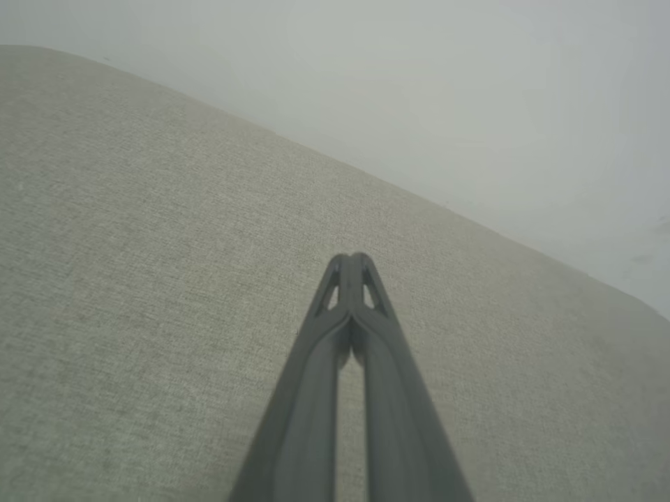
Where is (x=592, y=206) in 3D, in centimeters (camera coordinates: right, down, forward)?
(51.5, -9.0, 63.5)

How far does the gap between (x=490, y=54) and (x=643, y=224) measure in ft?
1.655

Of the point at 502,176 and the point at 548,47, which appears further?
the point at 502,176

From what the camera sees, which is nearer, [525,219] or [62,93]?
[62,93]

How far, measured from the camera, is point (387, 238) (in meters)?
0.338

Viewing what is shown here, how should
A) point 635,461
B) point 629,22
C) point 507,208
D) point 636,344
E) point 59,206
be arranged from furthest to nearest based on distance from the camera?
point 507,208 > point 629,22 > point 636,344 > point 635,461 > point 59,206

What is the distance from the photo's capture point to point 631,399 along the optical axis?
0.300m

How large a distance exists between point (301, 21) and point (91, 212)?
16.69 inches

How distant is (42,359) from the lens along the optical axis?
16.2 centimetres

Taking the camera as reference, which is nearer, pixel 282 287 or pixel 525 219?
pixel 282 287

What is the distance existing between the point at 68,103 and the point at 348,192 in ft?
0.881

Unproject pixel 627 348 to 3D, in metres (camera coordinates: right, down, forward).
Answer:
(0.345, 0.116, 0.370)

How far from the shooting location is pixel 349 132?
587 millimetres

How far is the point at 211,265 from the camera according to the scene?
23.1cm

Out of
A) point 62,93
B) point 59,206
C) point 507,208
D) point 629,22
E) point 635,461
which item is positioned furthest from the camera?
point 507,208

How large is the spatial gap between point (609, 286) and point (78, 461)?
629mm

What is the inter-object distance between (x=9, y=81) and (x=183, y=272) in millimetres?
270

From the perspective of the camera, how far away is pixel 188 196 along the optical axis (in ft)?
0.891

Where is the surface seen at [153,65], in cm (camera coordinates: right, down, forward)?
(-29.1, -29.8, 55.2)

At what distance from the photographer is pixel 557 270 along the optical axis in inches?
17.69

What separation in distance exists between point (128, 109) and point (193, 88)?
267 mm

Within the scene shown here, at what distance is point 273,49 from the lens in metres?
0.520

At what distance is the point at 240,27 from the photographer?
19.91 inches
